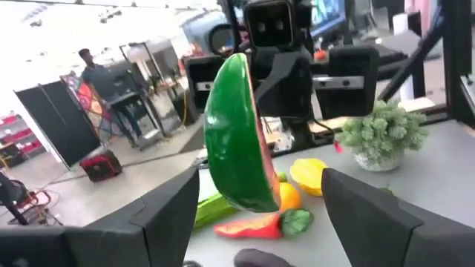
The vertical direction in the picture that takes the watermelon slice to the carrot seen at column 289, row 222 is down.
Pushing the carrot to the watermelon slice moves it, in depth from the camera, closer
